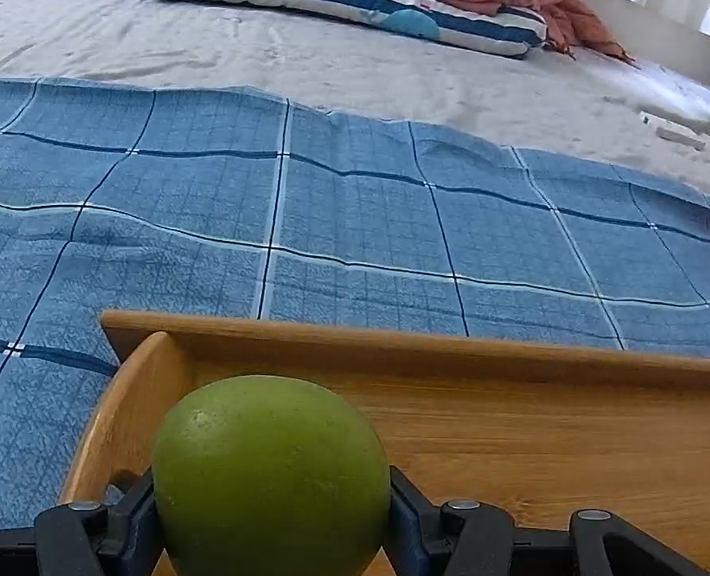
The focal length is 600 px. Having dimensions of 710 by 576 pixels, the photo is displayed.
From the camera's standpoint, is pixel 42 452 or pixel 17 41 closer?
pixel 42 452

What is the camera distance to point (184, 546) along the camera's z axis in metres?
0.11

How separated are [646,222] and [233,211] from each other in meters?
0.37

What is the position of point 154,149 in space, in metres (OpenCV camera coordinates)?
(-0.140, -0.101, 0.400)

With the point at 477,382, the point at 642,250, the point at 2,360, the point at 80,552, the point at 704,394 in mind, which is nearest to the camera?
the point at 80,552

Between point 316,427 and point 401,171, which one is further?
point 401,171

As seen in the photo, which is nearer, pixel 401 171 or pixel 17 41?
pixel 401 171

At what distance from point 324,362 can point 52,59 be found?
21.84 inches

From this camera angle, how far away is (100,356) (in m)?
0.25

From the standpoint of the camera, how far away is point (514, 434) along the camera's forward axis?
258 millimetres

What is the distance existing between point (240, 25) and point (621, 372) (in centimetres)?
72.4

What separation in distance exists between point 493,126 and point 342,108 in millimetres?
173

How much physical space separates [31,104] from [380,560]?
42.9 centimetres

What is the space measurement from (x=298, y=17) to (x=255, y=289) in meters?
0.74

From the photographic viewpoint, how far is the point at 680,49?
1505 millimetres

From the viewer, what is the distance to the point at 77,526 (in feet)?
0.28

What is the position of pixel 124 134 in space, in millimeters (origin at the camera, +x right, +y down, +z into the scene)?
(-168, -117, 409)

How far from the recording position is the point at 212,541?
0.356 ft

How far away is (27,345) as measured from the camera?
0.788ft

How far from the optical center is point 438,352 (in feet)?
0.89

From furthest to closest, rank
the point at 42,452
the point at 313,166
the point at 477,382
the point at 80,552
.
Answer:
the point at 313,166 > the point at 477,382 > the point at 42,452 > the point at 80,552

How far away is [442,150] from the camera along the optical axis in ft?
1.60

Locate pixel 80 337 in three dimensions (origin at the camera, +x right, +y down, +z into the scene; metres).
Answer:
(-0.125, 0.021, 0.252)
